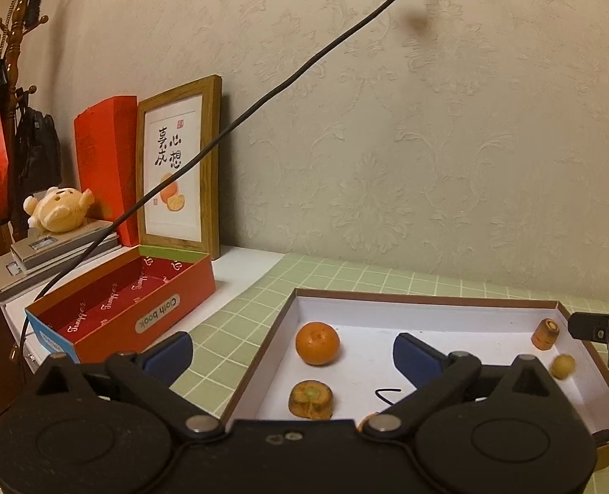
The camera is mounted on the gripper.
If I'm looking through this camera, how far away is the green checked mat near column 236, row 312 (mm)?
Its depth is about 392 mm.

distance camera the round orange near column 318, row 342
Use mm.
285 mm, roughly.

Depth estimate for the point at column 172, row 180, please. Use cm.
It's 32.3 cm away.

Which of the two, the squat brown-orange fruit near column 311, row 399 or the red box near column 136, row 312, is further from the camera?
The red box is further.

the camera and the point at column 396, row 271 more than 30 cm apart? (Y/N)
Y

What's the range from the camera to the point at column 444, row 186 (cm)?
43.8 cm or so.

